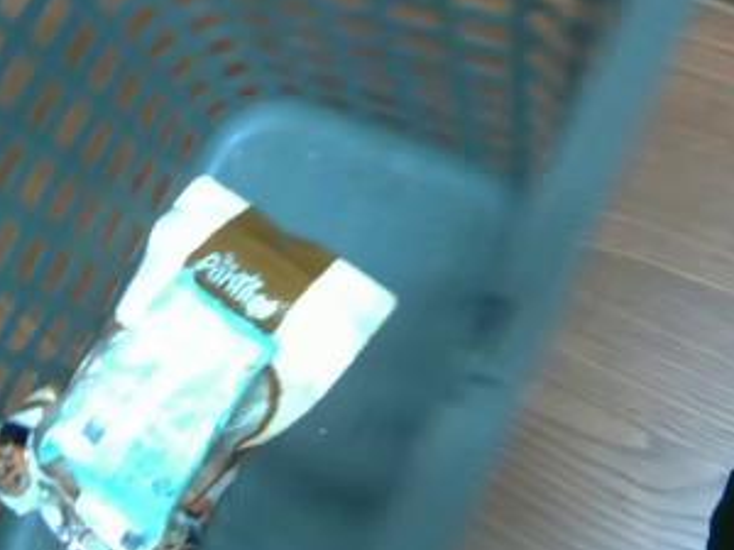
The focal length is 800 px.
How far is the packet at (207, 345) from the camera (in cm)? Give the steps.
True size ≈ 21.4 cm
Endpoints: (61, 543), (290, 235)
Apparent size = √((290 − 61)² + (543 − 235)²) = 384 px
Distance from the camera = focal length × true size / apparent size = 800 × 21.4 / 384 = 44.6 cm
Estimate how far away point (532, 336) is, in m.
0.18
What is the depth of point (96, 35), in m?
0.41
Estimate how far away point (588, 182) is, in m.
0.19
